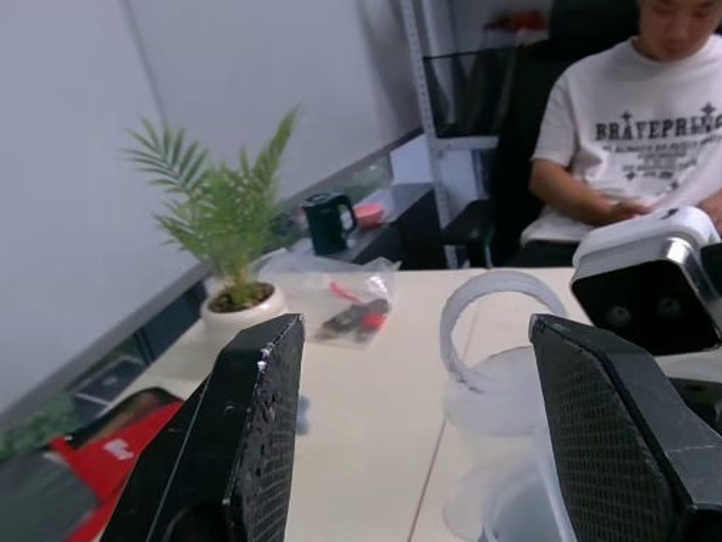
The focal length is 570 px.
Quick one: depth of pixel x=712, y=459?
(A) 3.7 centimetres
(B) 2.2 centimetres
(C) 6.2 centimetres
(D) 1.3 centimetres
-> C
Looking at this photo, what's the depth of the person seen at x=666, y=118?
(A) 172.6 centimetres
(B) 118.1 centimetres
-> B
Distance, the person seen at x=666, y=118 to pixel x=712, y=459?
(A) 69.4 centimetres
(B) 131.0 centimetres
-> B
